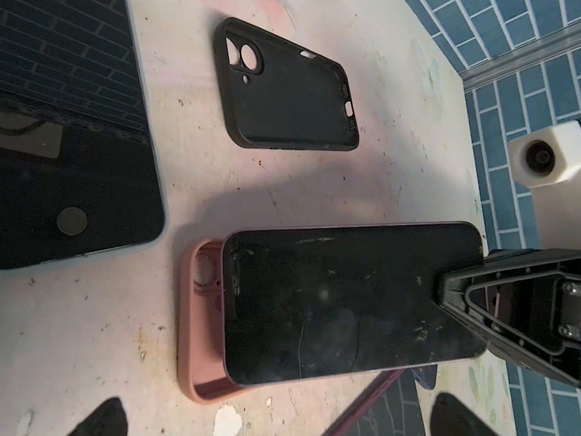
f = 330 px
1. Can you tell how far the point at <346, 263> is from the camera?
17.4 cm
2. The point at <458, 266> from the point at <346, 263>, distance?
6.7 cm
3. Which has more distance from the camera: the point at <351, 433> or the point at <458, 266>?
The point at <351, 433>
4. Farther one, the point at <423, 138> or the point at <59, 433>?
The point at <423, 138>
5. Please tell me the depth of the point at <525, 157> as seen from the camera.
20.3 cm
6. Measure how far the point at <525, 157> and the point at <500, 270> are from each other.
6.9 cm
7. Depth estimate for the point at <500, 270>, please.
18.0 cm
8. Can you estimate how far the point at <351, 433> is from the point at <423, 138>?
36.7 cm
